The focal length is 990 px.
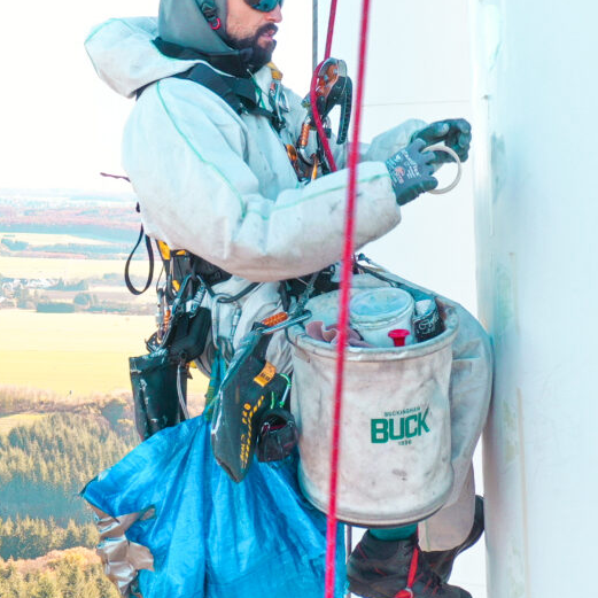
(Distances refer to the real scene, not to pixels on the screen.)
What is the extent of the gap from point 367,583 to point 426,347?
29.9 inches

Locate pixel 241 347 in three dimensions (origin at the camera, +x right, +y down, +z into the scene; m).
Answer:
(-0.12, 0.10, 2.03)

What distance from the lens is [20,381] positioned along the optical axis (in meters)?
40.3

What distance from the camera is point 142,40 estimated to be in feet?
6.95

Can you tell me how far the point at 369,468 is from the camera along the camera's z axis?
171 centimetres

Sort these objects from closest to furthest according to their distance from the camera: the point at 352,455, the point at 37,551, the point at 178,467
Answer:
the point at 352,455
the point at 178,467
the point at 37,551

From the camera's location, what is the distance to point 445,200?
4.83 m

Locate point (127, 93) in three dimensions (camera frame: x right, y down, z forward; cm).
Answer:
(-37, -45, 213)

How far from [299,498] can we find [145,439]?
0.52 m

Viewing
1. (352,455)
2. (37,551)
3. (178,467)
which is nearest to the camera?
(352,455)

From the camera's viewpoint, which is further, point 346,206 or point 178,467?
point 178,467

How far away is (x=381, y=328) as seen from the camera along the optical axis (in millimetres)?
1691

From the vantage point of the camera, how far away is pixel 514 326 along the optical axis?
1.61 metres

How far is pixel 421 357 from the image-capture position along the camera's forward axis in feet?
5.36

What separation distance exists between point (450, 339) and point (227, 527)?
0.64 m

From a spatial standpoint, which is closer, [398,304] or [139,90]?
[398,304]

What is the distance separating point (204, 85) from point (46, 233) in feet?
132

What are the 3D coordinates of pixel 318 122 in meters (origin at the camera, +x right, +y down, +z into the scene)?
(0.05, -0.42, 2.31)

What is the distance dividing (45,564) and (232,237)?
37.7m

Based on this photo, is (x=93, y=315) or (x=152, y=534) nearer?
(x=152, y=534)

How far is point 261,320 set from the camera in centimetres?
213

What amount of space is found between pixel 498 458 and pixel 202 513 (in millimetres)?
619

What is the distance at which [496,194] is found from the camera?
1.64 m
